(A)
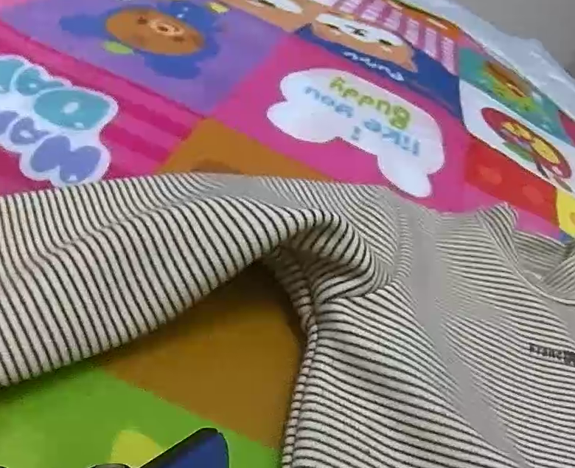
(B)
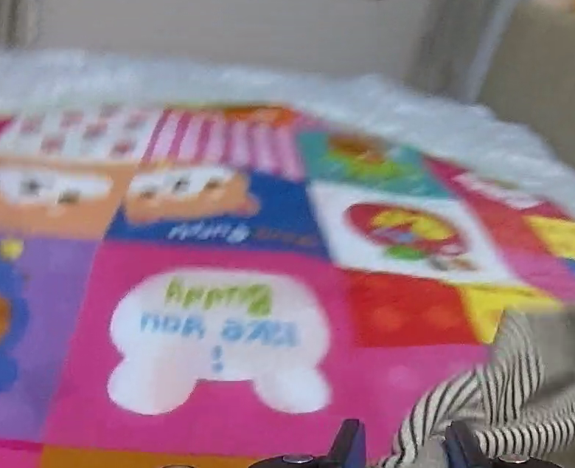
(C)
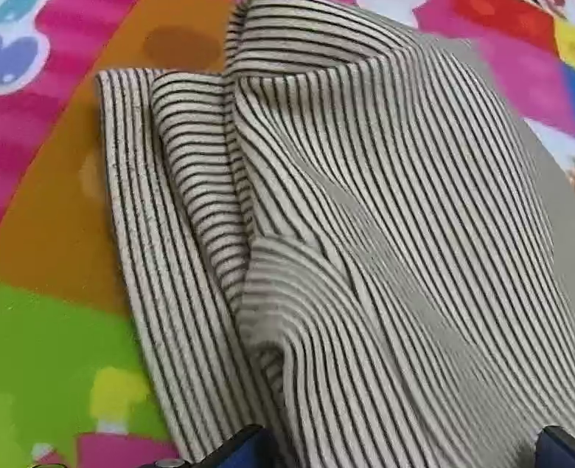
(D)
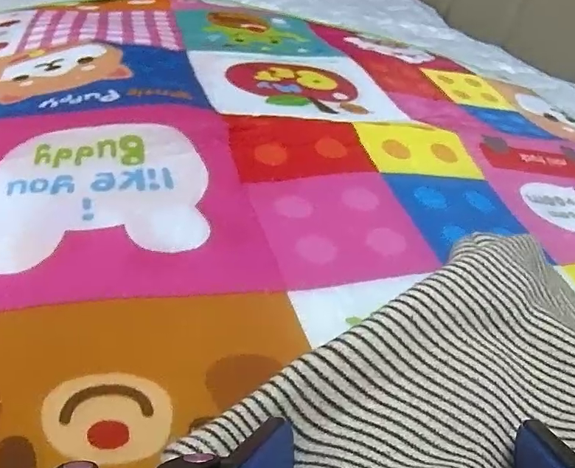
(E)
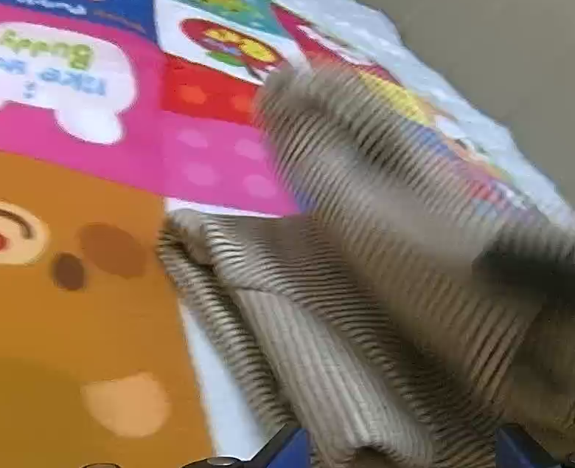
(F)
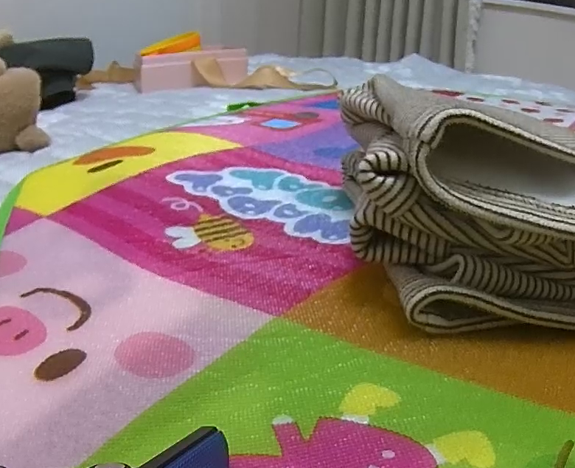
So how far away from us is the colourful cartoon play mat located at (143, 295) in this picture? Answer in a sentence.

The depth of the colourful cartoon play mat located at (143, 295) is 23.9 cm.

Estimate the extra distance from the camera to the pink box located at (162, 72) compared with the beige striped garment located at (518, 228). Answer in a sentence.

Measured from the camera, the pink box located at (162, 72) sits behind the beige striped garment located at (518, 228) by 73.6 cm.

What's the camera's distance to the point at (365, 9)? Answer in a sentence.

The range from the camera to the point at (365, 9) is 205.8 cm.

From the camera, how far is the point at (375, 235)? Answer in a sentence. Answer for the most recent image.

The distance between the lens and the point at (375, 235) is 22.8 cm.

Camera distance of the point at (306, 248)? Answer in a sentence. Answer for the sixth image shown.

The z-distance from the camera to the point at (306, 248) is 28.2 cm.

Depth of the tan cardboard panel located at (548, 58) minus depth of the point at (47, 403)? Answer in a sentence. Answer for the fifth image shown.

The tan cardboard panel located at (548, 58) sits deeper in the scene than the point at (47, 403), by 70.5 cm.

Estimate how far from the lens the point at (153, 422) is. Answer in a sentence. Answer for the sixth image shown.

Judging by eye, the point at (153, 422) is 16.1 cm from the camera.

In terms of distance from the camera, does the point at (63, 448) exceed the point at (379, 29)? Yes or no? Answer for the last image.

no

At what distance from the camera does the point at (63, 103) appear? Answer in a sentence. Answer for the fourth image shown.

Relative to the camera, the point at (63, 103) sits at a depth of 38.8 cm.

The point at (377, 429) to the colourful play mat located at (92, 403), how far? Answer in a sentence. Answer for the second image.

The distance separating the point at (377, 429) and the colourful play mat located at (92, 403) is roughly 15.9 cm.

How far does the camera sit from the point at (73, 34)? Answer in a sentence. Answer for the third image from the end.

The range from the camera to the point at (73, 34) is 53.5 cm.

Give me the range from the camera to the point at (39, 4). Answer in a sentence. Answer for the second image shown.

The point at (39, 4) lies at roughly 170.0 cm from the camera.

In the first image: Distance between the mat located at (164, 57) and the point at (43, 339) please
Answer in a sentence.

The Euclidean distance from the mat located at (164, 57) to the point at (43, 339) measures 26.0 cm.

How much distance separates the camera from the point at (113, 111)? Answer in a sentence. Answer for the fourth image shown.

The point at (113, 111) appears at a camera distance of 37.9 cm.

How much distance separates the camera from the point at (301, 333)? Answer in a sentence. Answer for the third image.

The depth of the point at (301, 333) is 12.8 cm.

